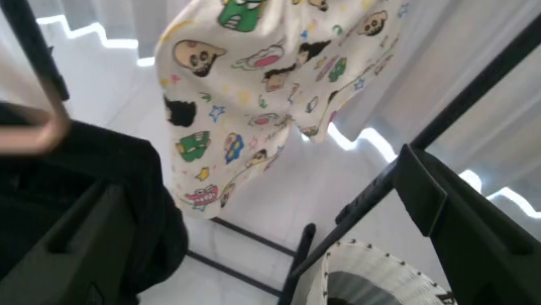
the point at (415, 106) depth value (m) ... 1.23
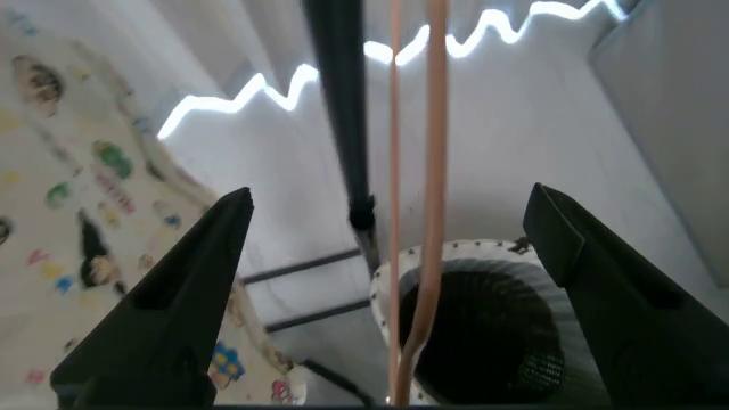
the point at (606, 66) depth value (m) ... 1.17
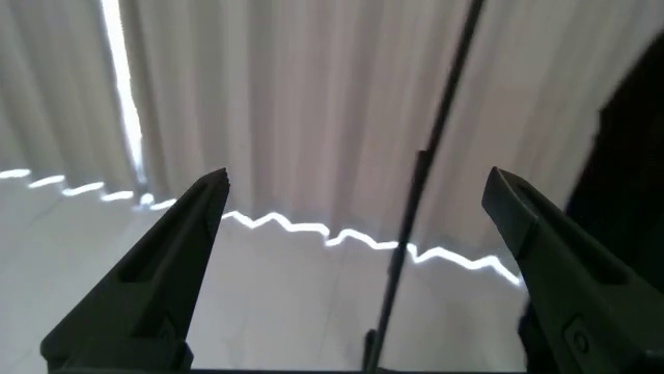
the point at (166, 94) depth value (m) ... 1.35
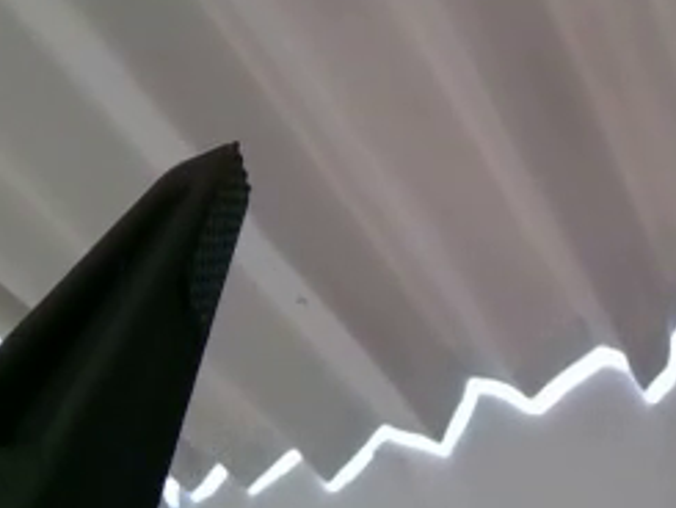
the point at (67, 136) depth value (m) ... 1.21
